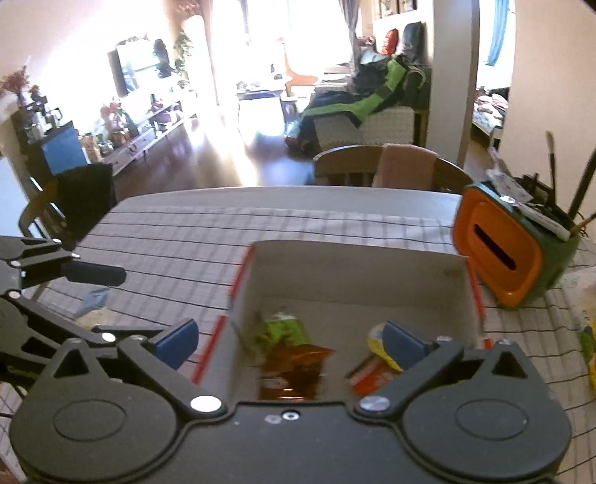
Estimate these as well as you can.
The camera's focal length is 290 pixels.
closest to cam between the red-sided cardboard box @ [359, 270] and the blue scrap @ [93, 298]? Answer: red-sided cardboard box
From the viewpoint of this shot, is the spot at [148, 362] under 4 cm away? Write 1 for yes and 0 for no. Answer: 0
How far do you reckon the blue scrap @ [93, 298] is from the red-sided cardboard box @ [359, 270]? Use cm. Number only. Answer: 46.4
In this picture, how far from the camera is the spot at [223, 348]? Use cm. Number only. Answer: 27.6
